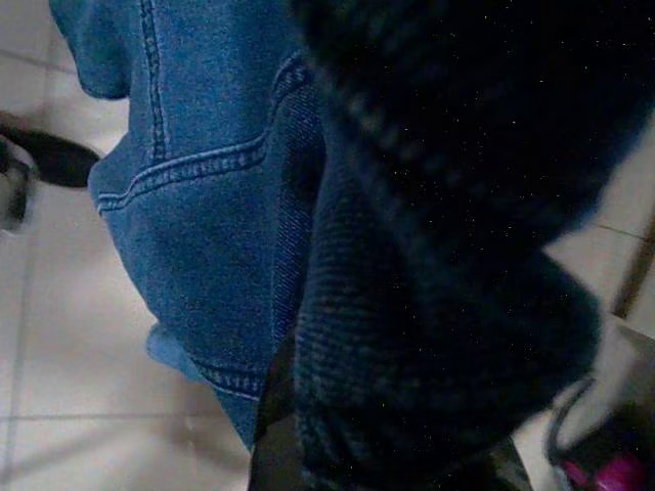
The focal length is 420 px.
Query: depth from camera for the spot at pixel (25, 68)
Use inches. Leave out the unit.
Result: 20.4
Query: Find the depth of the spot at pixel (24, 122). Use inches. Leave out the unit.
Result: 21.1
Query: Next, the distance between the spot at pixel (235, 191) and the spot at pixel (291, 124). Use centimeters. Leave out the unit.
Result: 3.0
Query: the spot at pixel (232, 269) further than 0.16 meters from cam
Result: nope
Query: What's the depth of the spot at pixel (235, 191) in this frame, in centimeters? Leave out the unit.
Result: 11.1
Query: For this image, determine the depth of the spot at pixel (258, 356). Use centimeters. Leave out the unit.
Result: 10.6
